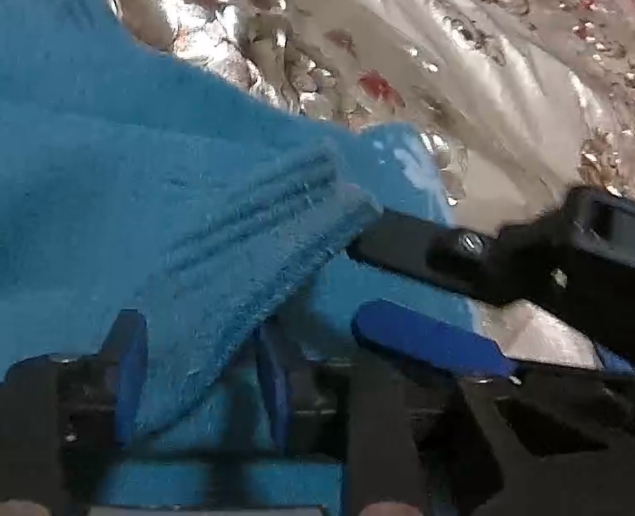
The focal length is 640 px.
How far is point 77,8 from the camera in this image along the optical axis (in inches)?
10.24

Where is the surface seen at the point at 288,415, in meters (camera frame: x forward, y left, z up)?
(0.104, 0.004, -0.026)

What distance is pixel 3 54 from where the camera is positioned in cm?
21.7

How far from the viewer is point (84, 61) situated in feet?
0.796

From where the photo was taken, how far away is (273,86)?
0.326m

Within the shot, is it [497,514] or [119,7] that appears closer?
[497,514]

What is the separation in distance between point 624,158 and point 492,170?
0.270m

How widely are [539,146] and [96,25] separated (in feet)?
1.339

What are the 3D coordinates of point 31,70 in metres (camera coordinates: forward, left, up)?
(0.222, 0.110, 0.072)

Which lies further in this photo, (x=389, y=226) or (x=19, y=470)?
(x=389, y=226)

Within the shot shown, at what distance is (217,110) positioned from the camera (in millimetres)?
278

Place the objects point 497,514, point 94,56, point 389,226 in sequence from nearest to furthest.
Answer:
point 497,514, point 389,226, point 94,56

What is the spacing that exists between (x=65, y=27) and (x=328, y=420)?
0.720ft

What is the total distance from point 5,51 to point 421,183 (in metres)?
0.190

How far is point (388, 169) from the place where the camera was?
0.936 ft

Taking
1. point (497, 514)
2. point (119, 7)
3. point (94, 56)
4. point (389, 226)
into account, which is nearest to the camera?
point (497, 514)

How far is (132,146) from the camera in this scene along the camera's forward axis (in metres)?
0.199

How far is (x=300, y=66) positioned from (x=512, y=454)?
30.9 centimetres

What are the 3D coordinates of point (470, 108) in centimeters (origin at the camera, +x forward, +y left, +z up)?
(48.9, -12.4, 11.5)

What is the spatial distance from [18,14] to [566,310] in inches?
9.30

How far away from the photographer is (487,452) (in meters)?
0.080

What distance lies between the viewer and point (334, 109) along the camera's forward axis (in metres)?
0.351
